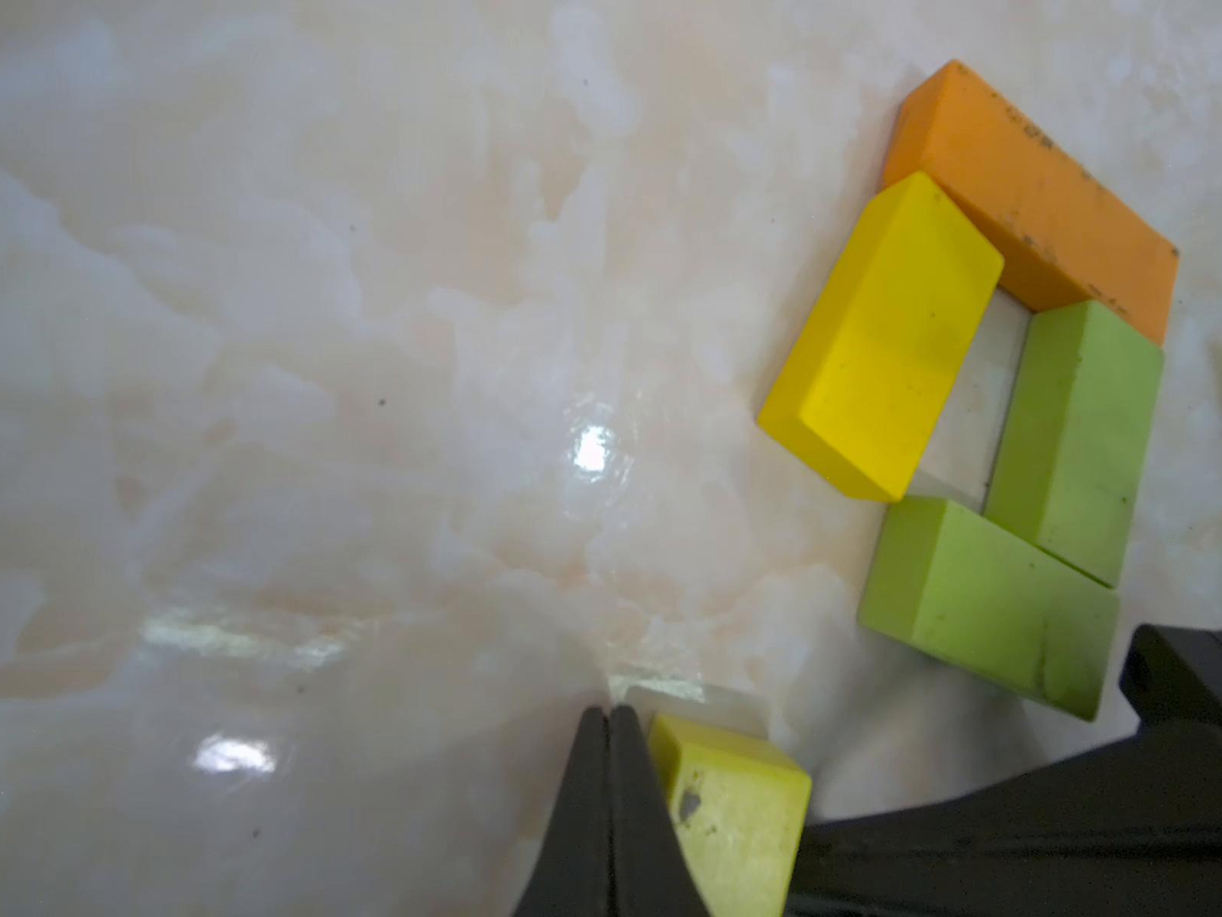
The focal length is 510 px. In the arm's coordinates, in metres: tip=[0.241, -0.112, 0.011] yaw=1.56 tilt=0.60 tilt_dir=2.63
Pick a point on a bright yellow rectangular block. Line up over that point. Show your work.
Bright yellow rectangular block: at (877, 341)
Where the gripper would land: (606, 729)
Error right in the picture ~ 0.052 m
Error up in the picture ~ 0.071 m
Picture right, in the arm's axes = (cos(yaw), sin(yaw)) = (cos(1.56), sin(1.56)) = (0.011, 1.000)
Picture up, in the arm's axes = (-sin(yaw), cos(yaw)) = (-1.000, 0.011)
Move = error right * picture right + error up * picture up = 0.052 * (0.011, 1.000) + 0.071 * (-1.000, 0.011) = (-0.070, 0.053) m
Goal = tip + move = (0.241, -0.112) + (-0.070, 0.053) = (0.171, -0.059) m
Distance to move = sqrt((-0.070)**2 + 0.053**2) = 0.088 m
Already lined up (within 0.02 m)? 0.088 >= 0.02, so no
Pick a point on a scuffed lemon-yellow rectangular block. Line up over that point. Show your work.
Scuffed lemon-yellow rectangular block: at (730, 809)
Where the gripper would land: (606, 729)
Error right in the picture ~ 0.016 m
Error up in the picture ~ -0.007 m
Picture right, in the arm's axes = (cos(yaw), sin(yaw)) = (cos(1.56), sin(1.56)) = (0.011, 1.000)
Picture up, in the arm's axes = (-sin(yaw), cos(yaw)) = (-1.000, 0.011)
Move = error right * picture right + error up * picture up = 0.016 * (0.011, 1.000) + (-0.007) * (-1.000, 0.011) = (0.007, 0.016) m
Goal = tip + move = (0.241, -0.112) + (0.007, 0.016) = (0.248, -0.096) m
Distance to move = sqrt(0.007**2 + 0.016**2) = 0.017 m
Already lined up (within 0.02 m)? 0.017 < 0.02, so yes
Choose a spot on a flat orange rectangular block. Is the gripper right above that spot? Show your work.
Flat orange rectangular block: at (1034, 199)
Where the gripper would land: (606, 729)
Error right in the picture ~ 0.100 m
Error up in the picture ~ 0.106 m
Picture right, in the arm's axes = (cos(yaw), sin(yaw)) = (cos(1.56), sin(1.56)) = (0.011, 1.000)
Picture up, in the arm's axes = (-sin(yaw), cos(yaw)) = (-1.000, 0.011)
Move = error right * picture right + error up * picture up = 0.100 * (0.011, 1.000) + 0.106 * (-1.000, 0.011) = (-0.105, 0.101) m
Goal = tip + move = (0.241, -0.112) + (-0.105, 0.101) = (0.136, -0.011) m
Distance to move = sqrt((-0.105)**2 + 0.101**2) = 0.146 m
Lined up (within 0.02 m)? 0.146 >= 0.02, so no
